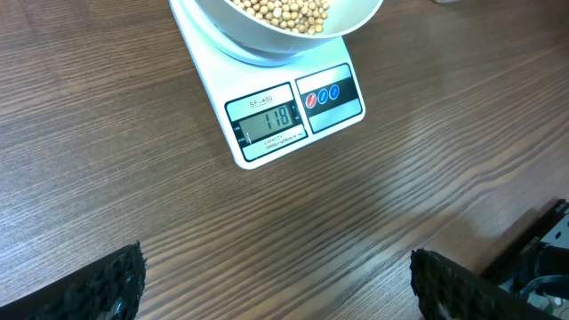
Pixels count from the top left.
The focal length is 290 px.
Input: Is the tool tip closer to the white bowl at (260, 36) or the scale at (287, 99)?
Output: the white bowl
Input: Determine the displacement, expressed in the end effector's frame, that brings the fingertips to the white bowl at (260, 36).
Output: left 0.016 m / up 0.062 m / forward 0.140 m
